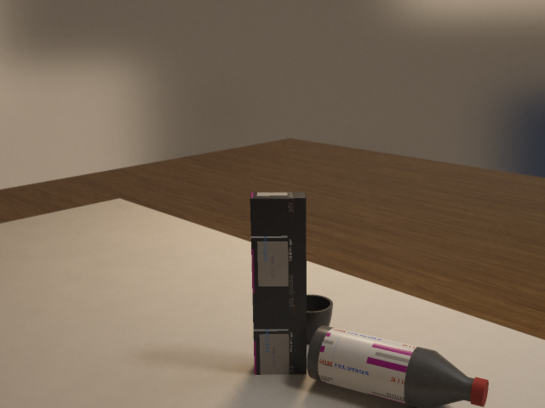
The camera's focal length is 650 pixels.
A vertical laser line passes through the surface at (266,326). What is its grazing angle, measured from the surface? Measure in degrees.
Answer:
0
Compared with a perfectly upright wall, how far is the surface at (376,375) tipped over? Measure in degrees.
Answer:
14
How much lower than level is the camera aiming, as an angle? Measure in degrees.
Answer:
15
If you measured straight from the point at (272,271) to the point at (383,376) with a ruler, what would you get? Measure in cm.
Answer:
17.9
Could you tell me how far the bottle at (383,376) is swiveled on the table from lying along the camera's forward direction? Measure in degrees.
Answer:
60
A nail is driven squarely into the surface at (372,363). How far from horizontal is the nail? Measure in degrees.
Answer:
34
